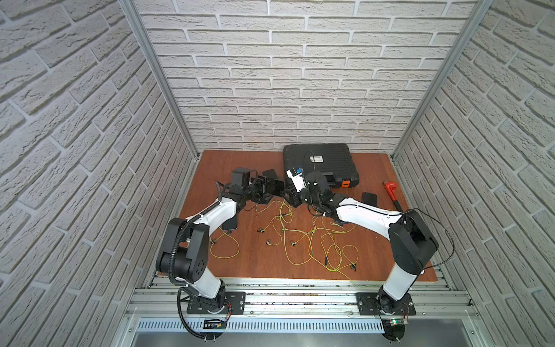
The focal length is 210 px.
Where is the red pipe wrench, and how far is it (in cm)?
(390, 186), 107.7 cm
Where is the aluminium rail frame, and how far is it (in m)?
(339, 297), 0.788 m
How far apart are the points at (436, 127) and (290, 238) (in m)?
0.824
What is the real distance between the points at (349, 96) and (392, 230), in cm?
72.0
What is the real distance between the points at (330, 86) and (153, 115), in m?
0.776
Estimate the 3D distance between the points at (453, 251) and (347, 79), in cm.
75.4
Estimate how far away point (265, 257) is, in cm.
86.7
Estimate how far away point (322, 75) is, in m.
0.913
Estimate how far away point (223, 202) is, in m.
0.624
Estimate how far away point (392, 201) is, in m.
1.034
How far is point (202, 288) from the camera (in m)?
0.555
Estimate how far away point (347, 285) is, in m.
0.828
